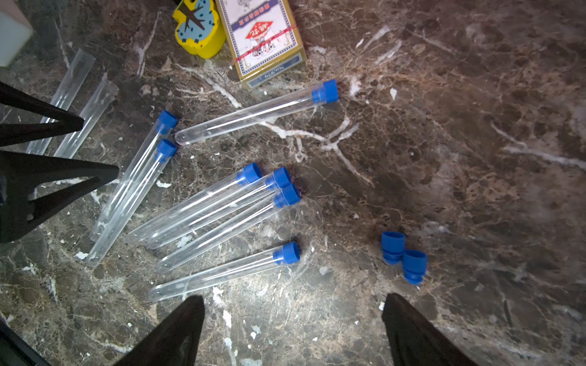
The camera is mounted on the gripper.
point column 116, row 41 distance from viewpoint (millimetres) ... 243
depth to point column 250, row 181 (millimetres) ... 183
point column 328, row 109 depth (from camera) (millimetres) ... 177
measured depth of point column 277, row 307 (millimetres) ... 181
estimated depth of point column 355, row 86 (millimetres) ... 172
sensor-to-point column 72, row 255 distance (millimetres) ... 248
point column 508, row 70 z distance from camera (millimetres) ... 146
